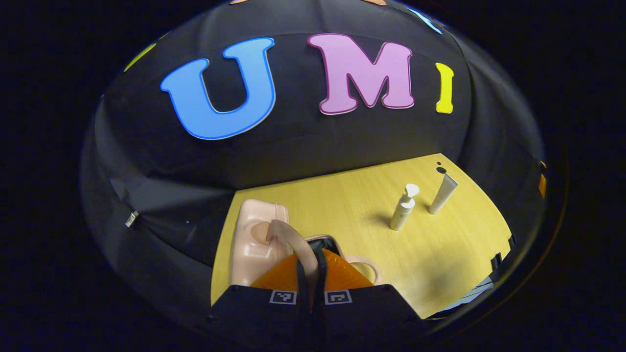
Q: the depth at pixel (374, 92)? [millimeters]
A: 401
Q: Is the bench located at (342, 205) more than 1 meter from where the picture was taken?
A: No.
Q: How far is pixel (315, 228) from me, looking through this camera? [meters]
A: 0.489
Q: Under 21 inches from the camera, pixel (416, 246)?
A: Yes.
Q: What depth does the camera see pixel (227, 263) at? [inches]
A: 15.2
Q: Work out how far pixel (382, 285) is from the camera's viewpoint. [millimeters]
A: 67
